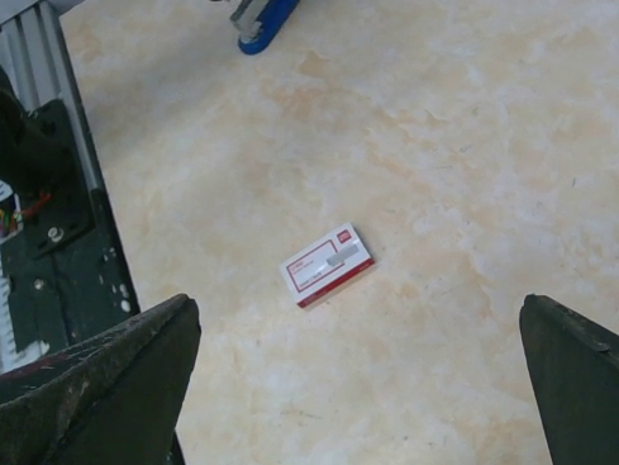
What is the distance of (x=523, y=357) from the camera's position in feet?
1.175

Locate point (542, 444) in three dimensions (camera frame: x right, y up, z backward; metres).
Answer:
(0.148, -0.135, -0.332)

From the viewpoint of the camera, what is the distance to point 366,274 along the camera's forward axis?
429 millimetres

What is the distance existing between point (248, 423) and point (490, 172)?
268 millimetres

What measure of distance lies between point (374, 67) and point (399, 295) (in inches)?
9.10

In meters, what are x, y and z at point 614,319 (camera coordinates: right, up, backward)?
(0.205, -0.059, -0.345)

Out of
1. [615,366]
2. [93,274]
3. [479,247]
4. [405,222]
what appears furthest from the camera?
[93,274]

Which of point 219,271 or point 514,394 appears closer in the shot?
point 514,394

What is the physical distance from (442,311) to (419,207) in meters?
0.090

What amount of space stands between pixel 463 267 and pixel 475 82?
17.4 cm

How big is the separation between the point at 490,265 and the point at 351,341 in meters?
0.119

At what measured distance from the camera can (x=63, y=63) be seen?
0.699m

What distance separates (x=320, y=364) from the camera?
0.413 metres

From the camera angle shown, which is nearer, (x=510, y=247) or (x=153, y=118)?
(x=510, y=247)

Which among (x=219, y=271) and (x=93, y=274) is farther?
(x=93, y=274)

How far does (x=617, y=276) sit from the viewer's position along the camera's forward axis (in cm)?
35.6

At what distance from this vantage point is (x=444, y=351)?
38.1 centimetres

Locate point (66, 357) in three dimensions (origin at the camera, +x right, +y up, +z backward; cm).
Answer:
(-4.4, -2.3, -10.6)

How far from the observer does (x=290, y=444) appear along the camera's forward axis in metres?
0.396

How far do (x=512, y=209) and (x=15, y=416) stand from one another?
1.259 feet

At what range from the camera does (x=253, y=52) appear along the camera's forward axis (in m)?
0.585

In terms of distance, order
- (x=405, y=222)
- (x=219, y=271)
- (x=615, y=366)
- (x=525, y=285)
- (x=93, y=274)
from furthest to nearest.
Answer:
(x=93, y=274) → (x=219, y=271) → (x=405, y=222) → (x=525, y=285) → (x=615, y=366)

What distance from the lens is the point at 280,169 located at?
19.95 inches
